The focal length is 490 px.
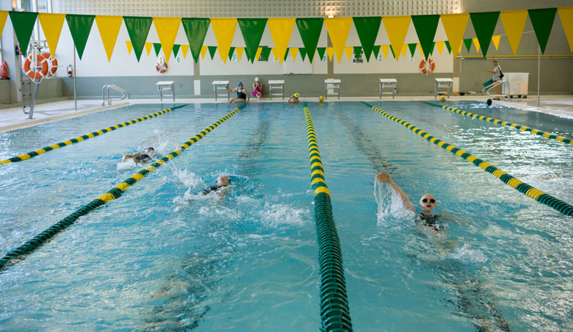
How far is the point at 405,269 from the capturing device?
2895 millimetres

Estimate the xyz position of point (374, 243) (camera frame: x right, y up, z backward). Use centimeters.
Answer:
(60, -53, -333)

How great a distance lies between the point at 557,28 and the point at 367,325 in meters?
18.4

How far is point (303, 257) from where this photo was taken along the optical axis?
3.08 metres

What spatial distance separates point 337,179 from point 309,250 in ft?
6.79

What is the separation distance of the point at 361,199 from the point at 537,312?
7.20ft

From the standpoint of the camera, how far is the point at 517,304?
2.42 metres

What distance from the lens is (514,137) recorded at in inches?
311

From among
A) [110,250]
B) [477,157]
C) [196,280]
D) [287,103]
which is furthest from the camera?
[287,103]

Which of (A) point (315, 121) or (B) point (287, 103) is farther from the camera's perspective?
(B) point (287, 103)

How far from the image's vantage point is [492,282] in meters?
2.69

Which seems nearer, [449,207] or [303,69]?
[449,207]

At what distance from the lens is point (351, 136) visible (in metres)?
8.20

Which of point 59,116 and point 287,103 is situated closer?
point 59,116

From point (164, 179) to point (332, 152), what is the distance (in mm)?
2493

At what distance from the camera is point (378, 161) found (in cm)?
608

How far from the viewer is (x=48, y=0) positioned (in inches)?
695

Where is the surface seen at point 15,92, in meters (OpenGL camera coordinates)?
(-7.86, 2.14, -14.10)

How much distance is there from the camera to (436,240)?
3.32 meters

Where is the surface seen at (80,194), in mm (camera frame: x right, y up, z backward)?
(-1965, -275, -4629)

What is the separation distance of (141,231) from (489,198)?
3.02m

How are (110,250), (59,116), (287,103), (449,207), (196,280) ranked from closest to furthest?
(196,280) → (110,250) → (449,207) → (59,116) → (287,103)

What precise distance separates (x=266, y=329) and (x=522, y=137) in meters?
6.95
